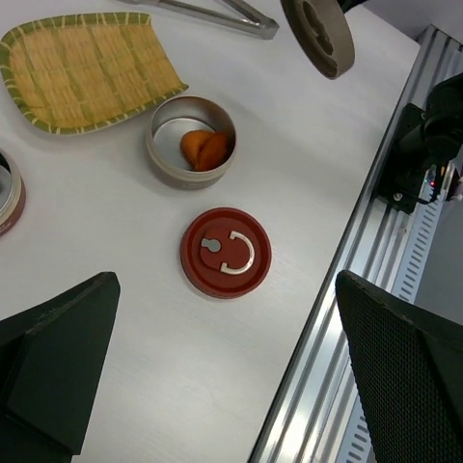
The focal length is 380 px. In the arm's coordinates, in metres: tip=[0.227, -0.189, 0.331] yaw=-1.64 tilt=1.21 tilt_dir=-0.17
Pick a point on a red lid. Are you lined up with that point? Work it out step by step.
Red lid: at (226, 250)
Spot straight below the gripper: (164, 332)
Offset right in the picture ≈ 0.070 m
Offset up in the picture ≈ 0.100 m
Picture right, in the arm's axes = (cos(yaw), sin(yaw)) = (cos(-1.64), sin(-1.64)) = (-0.069, -0.998)
Picture up, in the arm's axes = (-sin(yaw), cos(yaw)) = (0.998, -0.069)
Move = offset right × picture right + offset up × picture up = 0.070 × (-0.069, -0.998) + 0.100 × (0.998, -0.069) = (0.095, -0.077) m
New position = tip + move = (0.227, -0.189) + (0.095, -0.077) = (0.322, -0.266) m
Length of the move = √(0.095² + (-0.077)²) = 0.122 m
Lined up (within 0.02 m)? 0.122 ≥ 0.02, so no
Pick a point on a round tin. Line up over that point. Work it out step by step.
Round tin: at (11, 206)
Spot straight below the gripper: (164, 332)
Offset right in the picture ≈ -0.171 m
Offset up in the picture ≈ 0.122 m
Picture right, in the arm's axes = (cos(yaw), sin(yaw)) = (cos(-1.64), sin(-1.64)) = (-0.069, -0.998)
Picture up, in the arm's axes = (-sin(yaw), cos(yaw)) = (0.998, -0.069)
Move = offset right × picture right + offset up × picture up = -0.171 × (-0.069, -0.998) + 0.122 × (0.998, -0.069) = (0.134, 0.162) m
New position = tip + move = (0.227, -0.189) + (0.134, 0.162) = (0.361, -0.027) m
Length of the move = √(0.134² + 0.162²) = 0.210 m
Lined up before the move (within 0.02 m)? 0.210 ≥ 0.02, so no
